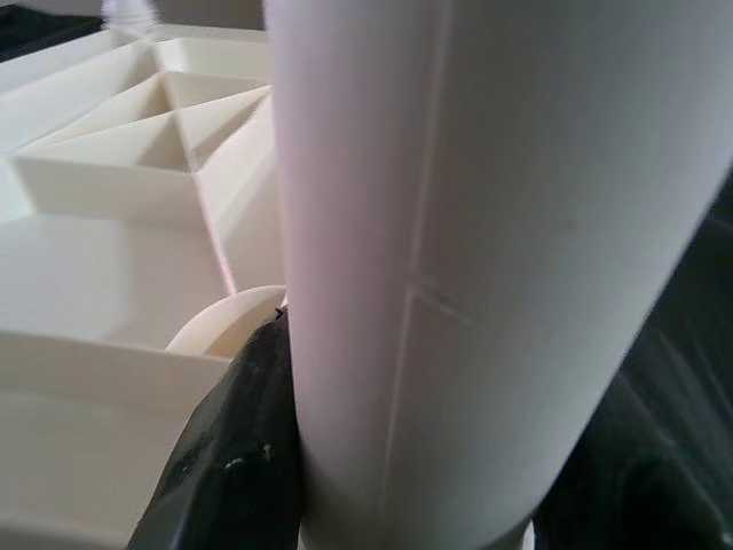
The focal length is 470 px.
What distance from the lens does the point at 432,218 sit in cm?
4.5

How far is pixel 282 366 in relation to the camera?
0.213 feet

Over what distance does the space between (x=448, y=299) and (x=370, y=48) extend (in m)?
0.025

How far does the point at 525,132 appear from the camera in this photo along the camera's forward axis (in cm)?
4.1

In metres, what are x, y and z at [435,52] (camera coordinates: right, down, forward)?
(0.006, -0.018, 0.039)

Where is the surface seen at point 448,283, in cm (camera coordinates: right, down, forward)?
(0.9, 0.1, 4.8)

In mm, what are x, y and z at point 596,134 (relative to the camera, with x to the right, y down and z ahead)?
(21, -12, 41)

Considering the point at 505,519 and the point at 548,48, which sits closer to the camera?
the point at 548,48

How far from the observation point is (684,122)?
4.2cm

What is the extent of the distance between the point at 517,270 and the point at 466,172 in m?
0.012

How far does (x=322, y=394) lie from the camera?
0.054 meters

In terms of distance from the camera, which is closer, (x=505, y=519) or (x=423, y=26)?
(x=423, y=26)

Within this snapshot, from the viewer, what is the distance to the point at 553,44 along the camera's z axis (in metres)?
0.038

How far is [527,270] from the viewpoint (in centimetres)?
4.7

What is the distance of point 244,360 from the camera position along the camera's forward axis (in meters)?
0.065

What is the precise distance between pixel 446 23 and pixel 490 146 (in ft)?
0.035

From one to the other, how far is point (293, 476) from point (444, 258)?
0.120 ft

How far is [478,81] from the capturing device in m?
0.039

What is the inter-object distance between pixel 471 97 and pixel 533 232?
0.014m
